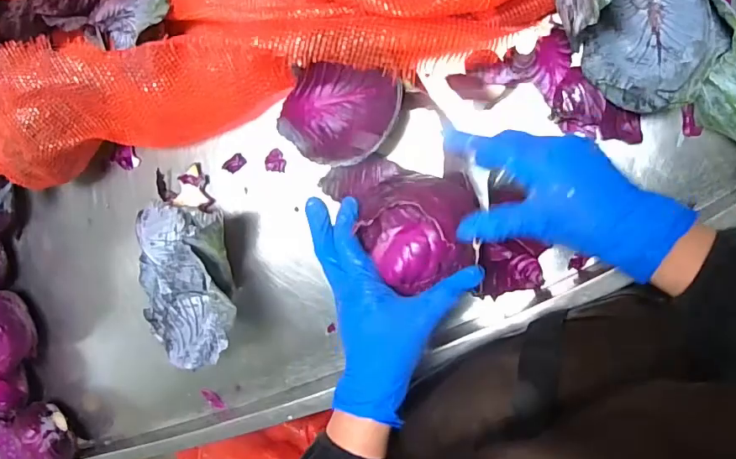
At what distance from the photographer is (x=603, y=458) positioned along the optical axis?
235 millimetres

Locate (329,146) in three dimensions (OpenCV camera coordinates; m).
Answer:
(-0.040, -0.084, 0.519)

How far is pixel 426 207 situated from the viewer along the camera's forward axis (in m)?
0.408

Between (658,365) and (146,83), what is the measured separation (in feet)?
1.741

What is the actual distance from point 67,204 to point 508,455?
677 mm

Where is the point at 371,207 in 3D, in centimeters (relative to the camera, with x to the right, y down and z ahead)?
(0.3, -1.8, 42.2)

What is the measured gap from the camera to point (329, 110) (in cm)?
52.0

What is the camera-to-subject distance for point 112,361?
684mm

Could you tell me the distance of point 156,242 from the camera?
544 millimetres

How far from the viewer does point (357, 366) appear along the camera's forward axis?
1.315 ft

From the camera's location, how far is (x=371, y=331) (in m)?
0.398

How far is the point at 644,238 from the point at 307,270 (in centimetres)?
36.8

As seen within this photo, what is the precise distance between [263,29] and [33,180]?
348 mm

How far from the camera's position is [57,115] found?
0.488 metres

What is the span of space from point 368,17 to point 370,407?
329 millimetres

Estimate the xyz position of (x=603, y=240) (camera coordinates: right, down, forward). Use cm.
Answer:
(15.3, 0.9, 31.4)

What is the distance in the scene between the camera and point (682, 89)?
1.230ft
